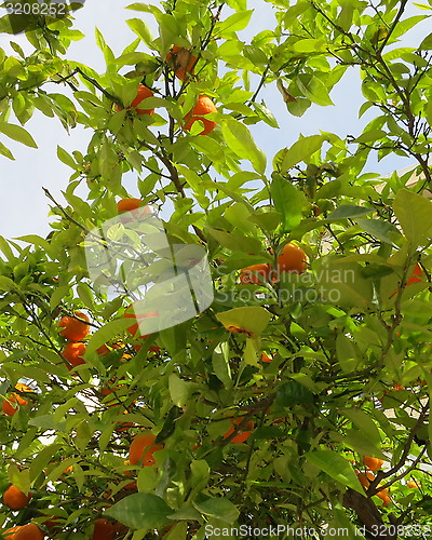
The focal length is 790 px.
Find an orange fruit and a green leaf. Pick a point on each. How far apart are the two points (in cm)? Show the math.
Orange fruit: at (200, 113), depth ≈ 144.1 cm
Green leaf: at (140, 511), depth ≈ 100.2 cm
Gap across the image ≈ 59.6 cm
Depth gap = 144.1 - 100.2 = 43.9 cm
Straight-line distance = sqrt(gap across the image^2 + depth gap^2) = sqrt(59.6^2 + 43.9^2) = 74.0 cm
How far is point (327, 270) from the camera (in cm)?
99.3
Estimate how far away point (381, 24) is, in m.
1.71
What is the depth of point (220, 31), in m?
1.46
